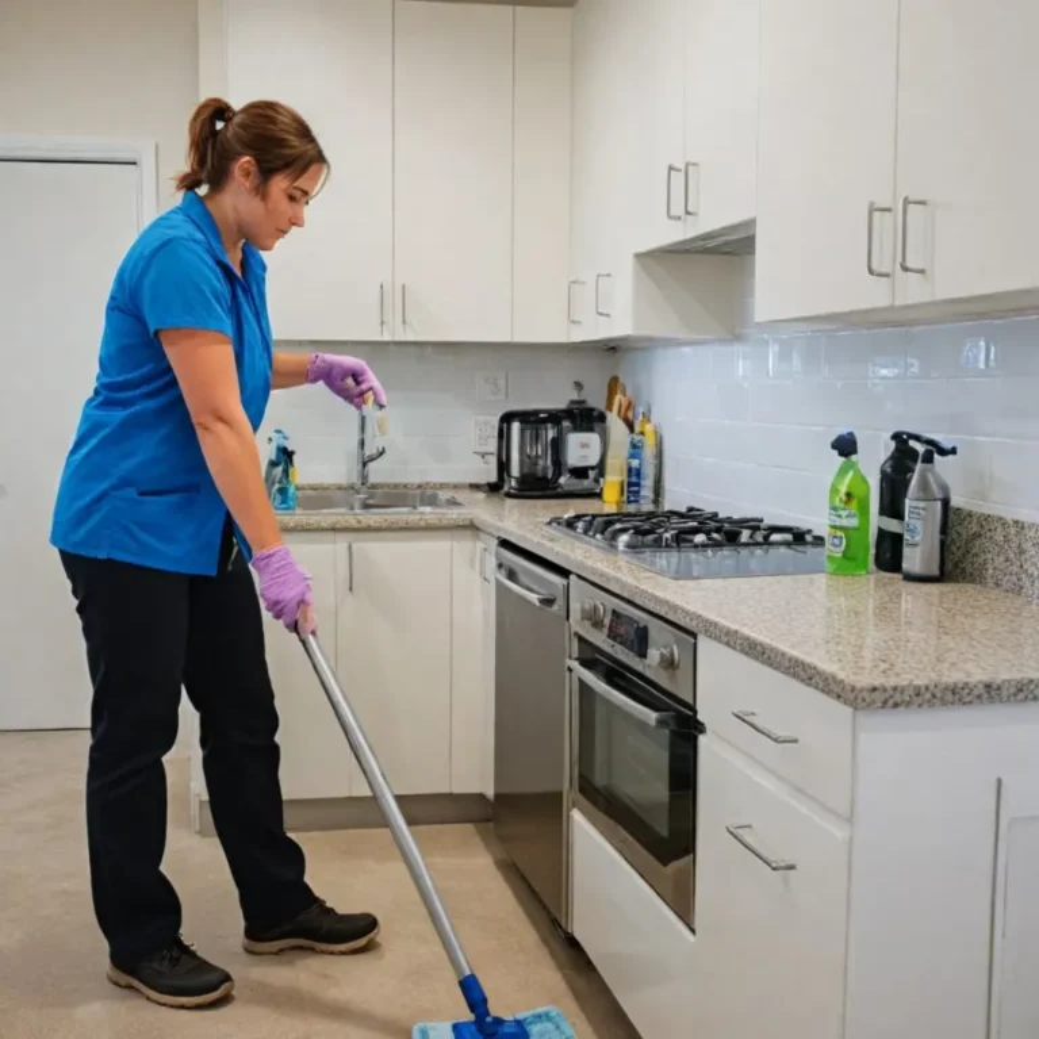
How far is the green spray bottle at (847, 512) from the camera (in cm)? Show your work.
Edges: (848, 431), (847, 575)
True size ≈ 23.9 cm
Size in pixels = √((848 − 847)² + (575 − 431)²) = 144 px
Focal length ≈ 1330 px
Distance = focal length × true size ÷ size in pixels = 1330 × 23.9 ÷ 144 = 220.7 cm
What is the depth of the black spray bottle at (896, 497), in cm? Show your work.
Edges: (926, 435), (876, 567)
True size ≈ 24.1 cm
Size in pixels = √((926 − 876)² + (567 − 435)²) = 141 px
Distance = focal length × true size ÷ size in pixels = 1330 × 24.1 ÷ 141 = 227.3 cm
